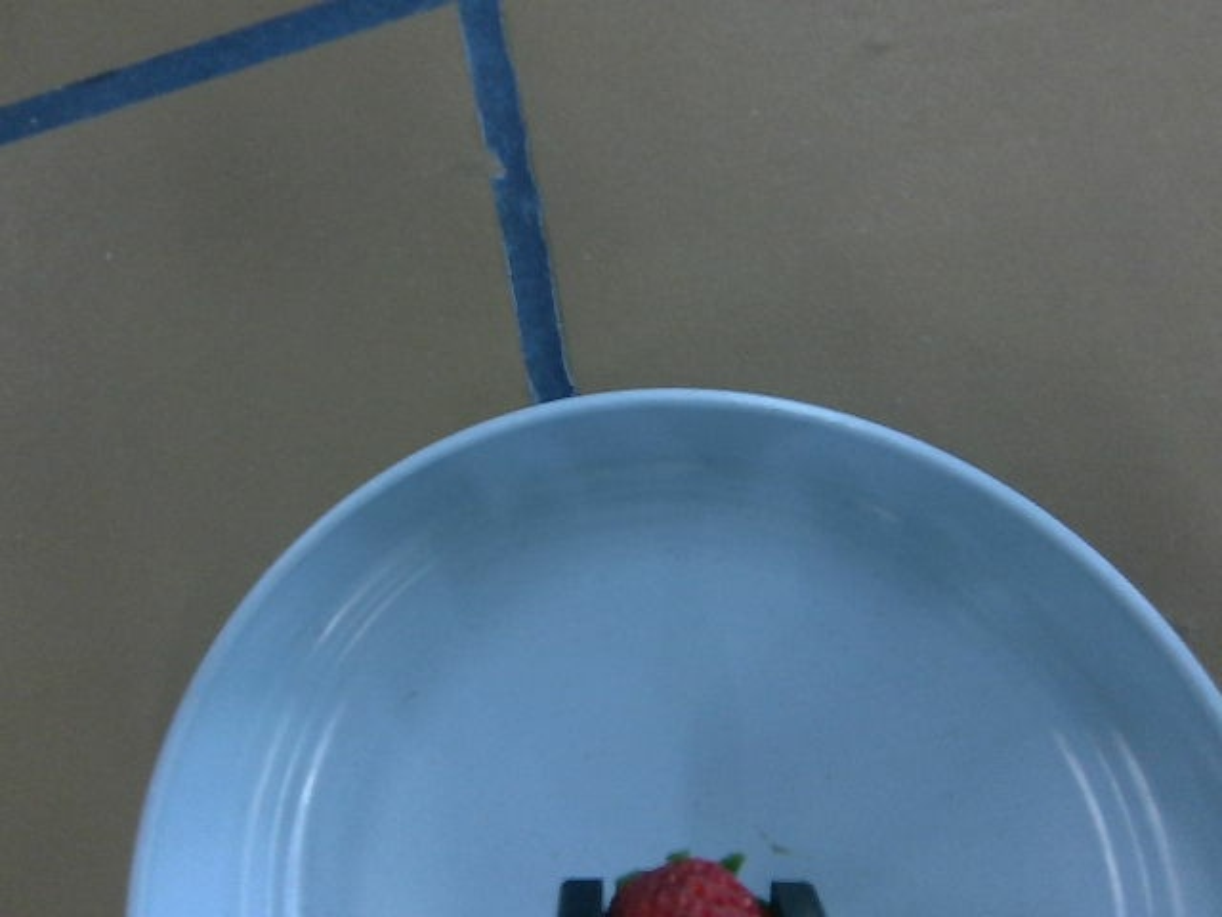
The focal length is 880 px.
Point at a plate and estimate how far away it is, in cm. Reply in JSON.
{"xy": [621, 629], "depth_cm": 17.4}
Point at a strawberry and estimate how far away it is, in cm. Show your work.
Position in the image: (690, 887)
Opposite edges: (617, 885), (741, 885)
Apparent size = 741 − 617 = 124 px
Real size ≈ 2.2 cm
Distance from the camera = focal length × real size / apparent size = 880 × 2.2 / 124 = 15.6 cm
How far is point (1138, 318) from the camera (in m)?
0.17
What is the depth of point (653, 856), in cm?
17.0
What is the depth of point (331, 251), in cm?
19.6
